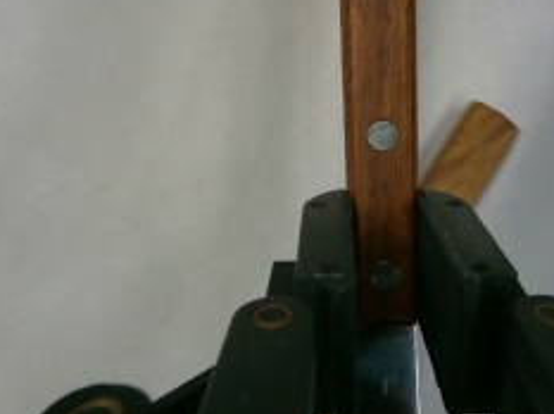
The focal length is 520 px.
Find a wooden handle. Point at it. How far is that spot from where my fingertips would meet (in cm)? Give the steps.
Where the fingertips would meet: pixel (384, 232), depth ≈ 11.4 cm
Wooden handle: pixel (386, 36), depth ≈ 9.1 cm
Ahead = object depth - fingertip depth = 9.1 - 11.4 = -2.3 cm
Right of the fingertips ≈ -0.1 cm
Down from the fingertips ≈ -3.6 cm
Distance = √(ahead² + right² + down²) = √((-2.3)² + (-0.1)² + (-3.6)²) = 4.3 cm
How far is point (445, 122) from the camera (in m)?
0.150
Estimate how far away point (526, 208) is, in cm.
15.0
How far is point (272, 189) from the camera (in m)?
0.143
